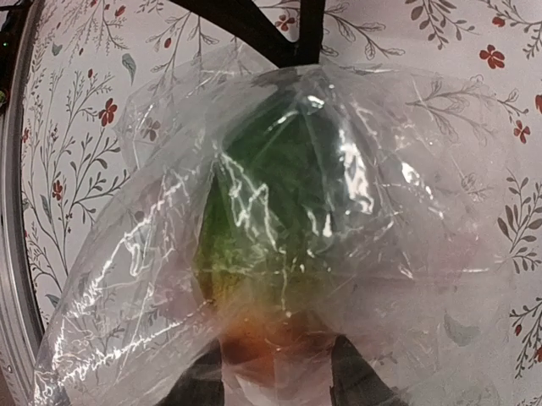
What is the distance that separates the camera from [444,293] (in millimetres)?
120

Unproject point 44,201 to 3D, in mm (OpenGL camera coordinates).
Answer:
(-191, 0, -190)

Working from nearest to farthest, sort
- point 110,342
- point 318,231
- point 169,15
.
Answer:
point 318,231, point 110,342, point 169,15

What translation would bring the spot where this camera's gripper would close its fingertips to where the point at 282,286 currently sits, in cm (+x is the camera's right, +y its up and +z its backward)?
(0.3, 1.8, -2.3)

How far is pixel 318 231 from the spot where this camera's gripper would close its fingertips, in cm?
5.3

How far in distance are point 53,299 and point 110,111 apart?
160mm

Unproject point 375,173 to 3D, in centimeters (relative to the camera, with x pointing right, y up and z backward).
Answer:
(4.8, 1.3, -12.8)

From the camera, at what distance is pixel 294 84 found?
0.428 ft

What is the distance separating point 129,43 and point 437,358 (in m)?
0.28

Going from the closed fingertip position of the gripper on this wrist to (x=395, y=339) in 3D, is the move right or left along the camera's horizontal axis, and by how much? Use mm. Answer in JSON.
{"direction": "right", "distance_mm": 60}

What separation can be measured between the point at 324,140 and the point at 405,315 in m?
0.09

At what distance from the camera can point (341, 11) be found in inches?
5.48

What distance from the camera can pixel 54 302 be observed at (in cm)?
18.3

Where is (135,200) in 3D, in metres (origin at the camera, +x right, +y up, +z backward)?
(-0.080, 0.000, -0.155)

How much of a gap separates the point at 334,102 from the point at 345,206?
0.164ft

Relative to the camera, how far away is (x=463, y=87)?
0.398ft

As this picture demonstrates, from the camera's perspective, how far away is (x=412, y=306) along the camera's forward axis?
0.12 metres

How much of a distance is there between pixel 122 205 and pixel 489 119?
214 mm

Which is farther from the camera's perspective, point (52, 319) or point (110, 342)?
point (52, 319)

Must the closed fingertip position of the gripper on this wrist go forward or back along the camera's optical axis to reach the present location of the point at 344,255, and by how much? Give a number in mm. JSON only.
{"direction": "forward", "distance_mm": 32}

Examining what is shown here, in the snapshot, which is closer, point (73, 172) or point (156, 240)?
point (156, 240)

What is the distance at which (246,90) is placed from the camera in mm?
142

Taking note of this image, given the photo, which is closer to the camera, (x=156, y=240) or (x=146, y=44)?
(x=156, y=240)

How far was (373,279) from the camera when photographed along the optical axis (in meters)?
0.12

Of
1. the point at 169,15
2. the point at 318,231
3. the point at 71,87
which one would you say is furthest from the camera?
the point at 71,87

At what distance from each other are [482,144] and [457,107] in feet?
0.07

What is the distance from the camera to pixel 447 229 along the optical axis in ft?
0.40
